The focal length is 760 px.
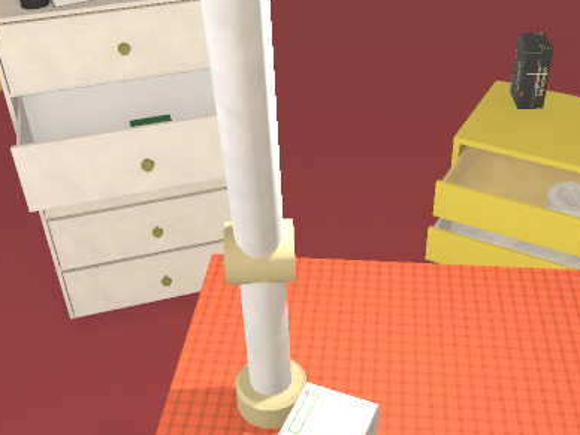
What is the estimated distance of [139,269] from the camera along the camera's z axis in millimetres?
2054

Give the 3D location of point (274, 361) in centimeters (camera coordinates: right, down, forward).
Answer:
(-1.4, 13.3, 70.1)

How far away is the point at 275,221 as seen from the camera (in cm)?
59.7

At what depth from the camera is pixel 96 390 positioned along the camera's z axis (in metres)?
1.893

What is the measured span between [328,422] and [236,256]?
16.5 centimetres

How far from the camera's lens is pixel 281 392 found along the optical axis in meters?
0.730

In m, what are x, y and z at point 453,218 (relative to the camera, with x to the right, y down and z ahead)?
(0.359, 0.003, 1.653)

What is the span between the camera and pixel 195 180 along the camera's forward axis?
1679 mm

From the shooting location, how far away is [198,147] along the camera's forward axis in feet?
5.360

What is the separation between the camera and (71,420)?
182.2cm

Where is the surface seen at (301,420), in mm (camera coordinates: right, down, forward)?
(8, 139, 520)

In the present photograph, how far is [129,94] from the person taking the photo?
6.036ft

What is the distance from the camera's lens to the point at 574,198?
5.493 ft
